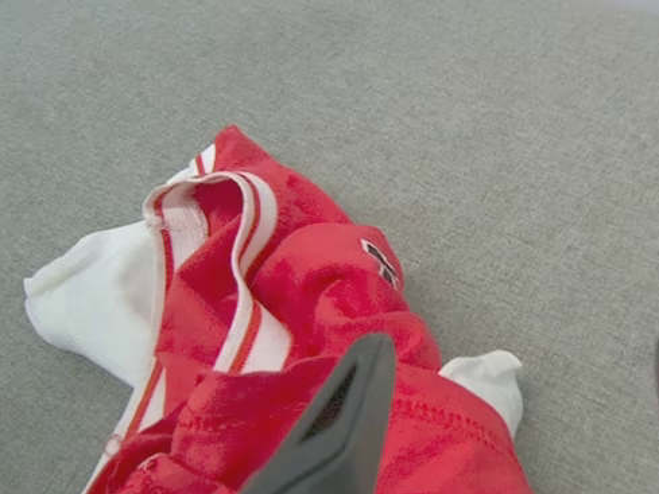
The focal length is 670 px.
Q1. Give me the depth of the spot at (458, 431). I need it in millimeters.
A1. 175

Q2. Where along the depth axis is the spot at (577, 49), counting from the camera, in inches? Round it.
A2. 15

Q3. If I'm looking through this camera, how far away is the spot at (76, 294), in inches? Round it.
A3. 13

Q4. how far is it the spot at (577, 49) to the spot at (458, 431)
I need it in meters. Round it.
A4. 0.28

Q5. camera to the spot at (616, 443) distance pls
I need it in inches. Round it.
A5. 8

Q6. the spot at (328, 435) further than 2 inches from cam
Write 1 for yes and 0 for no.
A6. 1

